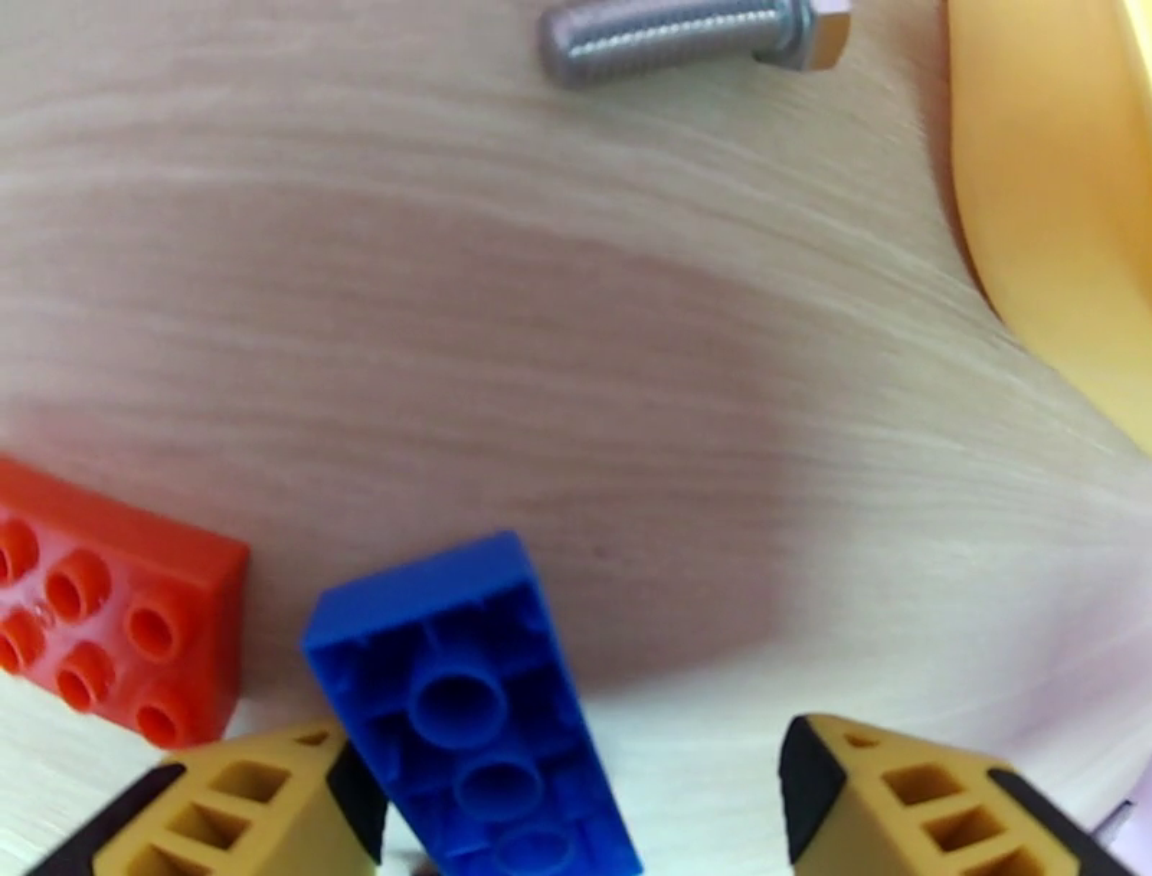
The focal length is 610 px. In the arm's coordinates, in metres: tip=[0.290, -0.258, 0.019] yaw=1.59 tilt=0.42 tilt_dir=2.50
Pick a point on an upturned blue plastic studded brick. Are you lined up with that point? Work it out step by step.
Upturned blue plastic studded brick: at (475, 708)
Spot straight below the gripper: (595, 747)
Offset right in the picture ≈ -0.019 m
Offset up in the picture ≈ 0.017 m
Picture right, in the arm's axes = (cos(yaw), sin(yaw)) = (cos(1.59), sin(1.59)) = (-0.019, 1.000)
Picture up, in the arm's axes = (-sin(yaw), cos(yaw)) = (-1.000, -0.019)
Move = offset right × picture right + offset up × picture up = -0.019 × (-0.019, 1.000) + 0.017 × (-1.000, -0.019) = (-0.017, -0.019) m
Target = tip + move = (0.290, -0.258) + (-0.017, -0.019) = (0.273, -0.277) m
Distance to move = √((-0.017)² + (-0.019)²) = 0.025 m
Lined up (within 0.02 m)? 0.025 ≥ 0.02, so no
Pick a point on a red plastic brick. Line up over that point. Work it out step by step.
Red plastic brick: at (101, 614)
Spot straight below the gripper: (595, 747)
Offset right in the picture ≈ -0.076 m
Offset up in the picture ≈ 0.027 m
Picture right, in the arm's axes = (cos(yaw), sin(yaw)) = (cos(1.59), sin(1.59)) = (-0.019, 1.000)
Picture up, in the arm's axes = (-sin(yaw), cos(yaw)) = (-1.000, -0.019)
Move = offset right × picture right + offset up × picture up = -0.076 × (-0.019, 1.000) + 0.027 × (-1.000, -0.019) = (-0.026, -0.077) m
Target = tip + move = (0.290, -0.258) + (-0.026, -0.077) = (0.264, -0.335) m
Distance to move = √((-0.026)² + (-0.077)²) = 0.081 m
Lined up before moving (within 0.02 m)? 0.081 ≥ 0.02, so no
